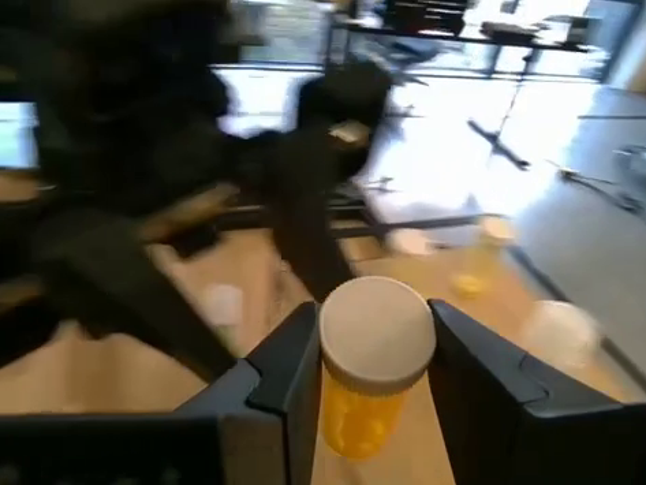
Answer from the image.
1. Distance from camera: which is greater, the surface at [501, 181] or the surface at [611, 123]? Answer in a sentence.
Of the surface at [501, 181] and the surface at [611, 123], the more remote from the camera is the surface at [611, 123].
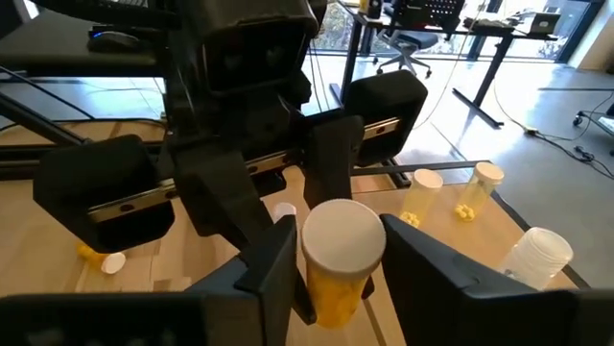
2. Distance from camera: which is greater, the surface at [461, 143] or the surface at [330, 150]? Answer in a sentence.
Of the surface at [461, 143] and the surface at [330, 150], the more remote from the camera is the surface at [461, 143].
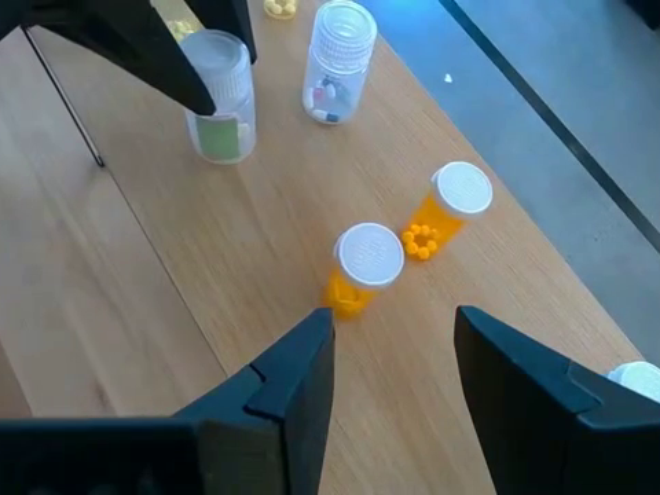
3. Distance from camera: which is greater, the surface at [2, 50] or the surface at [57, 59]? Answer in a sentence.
Of the surface at [2, 50] and the surface at [57, 59], the more remote from the camera is the surface at [2, 50].
